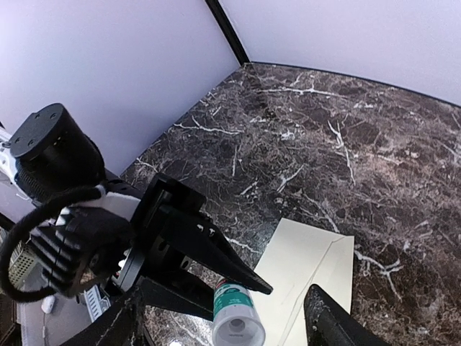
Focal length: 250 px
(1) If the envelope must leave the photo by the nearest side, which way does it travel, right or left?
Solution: Right.
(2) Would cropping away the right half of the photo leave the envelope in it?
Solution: No.
